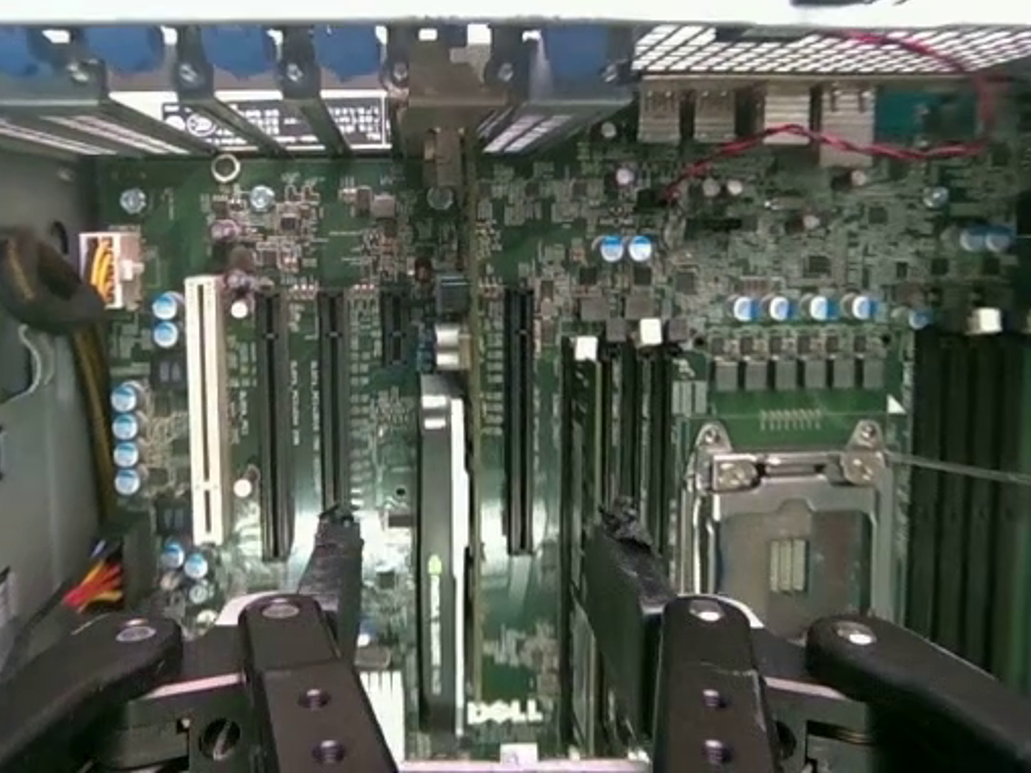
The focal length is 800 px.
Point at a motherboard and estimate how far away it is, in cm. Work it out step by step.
Position in the image: (552, 336)
Endpoints: (116, 487), (915, 386)
Span in pixels = sqrt((915 - 116)^2 + (487 - 386)^2) = 805 px
Actual span: about 27.4 cm
Distance = focal length * actual span / span in pixels = 800 * 27.4 / 805 = 27.2 cm
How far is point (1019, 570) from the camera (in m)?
0.283
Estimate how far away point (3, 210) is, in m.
0.211
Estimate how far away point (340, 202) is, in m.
0.264
